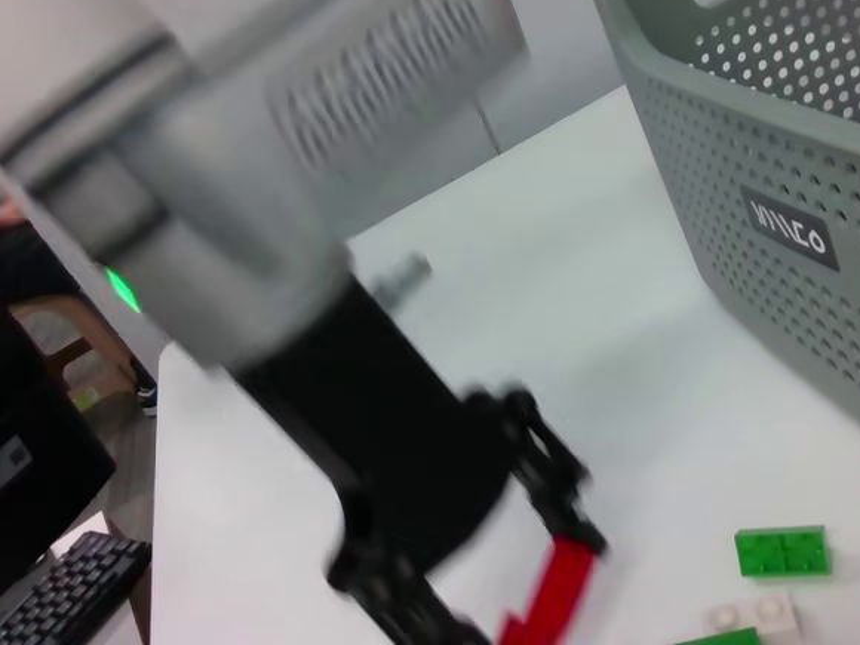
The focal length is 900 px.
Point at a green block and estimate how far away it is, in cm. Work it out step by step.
Position in the image: (768, 552)
Endpoints: (738, 555), (828, 550)
Apparent size = √((828 − 738)² + (555 − 550)²) = 90 px
Real size ≈ 3.2 cm
Distance from the camera = focal length × real size / apparent size = 900 × 3.2 / 90 = 32.0 cm
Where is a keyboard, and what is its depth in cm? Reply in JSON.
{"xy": [64, 608], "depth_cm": 83.6}
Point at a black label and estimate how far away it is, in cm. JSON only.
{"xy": [798, 230], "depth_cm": 32.8}
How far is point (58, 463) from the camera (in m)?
0.822
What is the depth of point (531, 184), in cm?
70.7
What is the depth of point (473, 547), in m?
0.418
